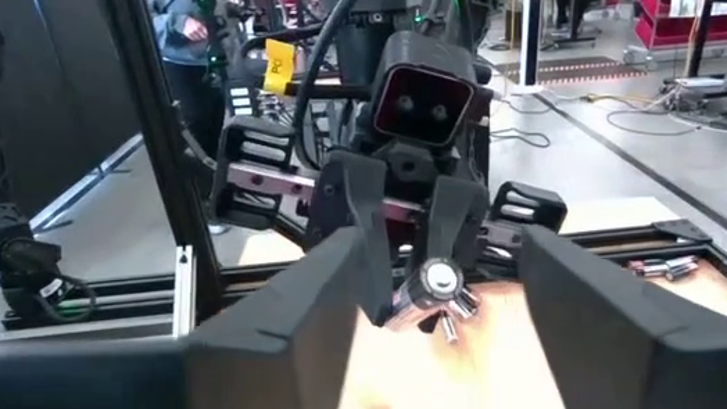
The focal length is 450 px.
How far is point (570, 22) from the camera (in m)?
5.423
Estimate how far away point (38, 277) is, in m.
0.618
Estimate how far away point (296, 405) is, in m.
0.064
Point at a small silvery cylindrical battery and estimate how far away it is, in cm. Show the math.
Location: (429, 289)
Edge pixels: (406, 279), (435, 311)
Span in the image = sqrt((435 - 406)^2 + (311 - 279)^2) = 43 px
Physical span: about 1.3 cm
Distance = focal length * physical span / span in the image = 450 * 1.3 / 43 = 13.6 cm
